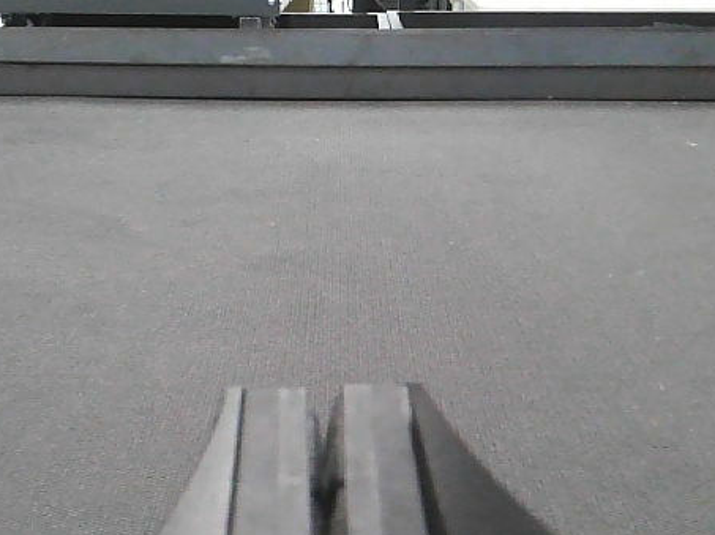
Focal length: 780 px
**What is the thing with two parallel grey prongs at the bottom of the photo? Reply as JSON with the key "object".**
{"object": "gripper"}

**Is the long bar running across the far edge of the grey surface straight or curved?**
Straight

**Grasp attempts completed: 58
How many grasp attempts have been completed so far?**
58 grasp attempts

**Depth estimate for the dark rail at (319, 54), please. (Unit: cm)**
89.5 cm

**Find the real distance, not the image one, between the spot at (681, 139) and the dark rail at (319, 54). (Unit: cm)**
39.6 cm

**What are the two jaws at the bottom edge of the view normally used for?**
They are normally used for grasping and holding objects.

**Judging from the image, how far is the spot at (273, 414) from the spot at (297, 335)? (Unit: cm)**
34.2 cm

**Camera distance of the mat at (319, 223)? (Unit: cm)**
59.2 cm

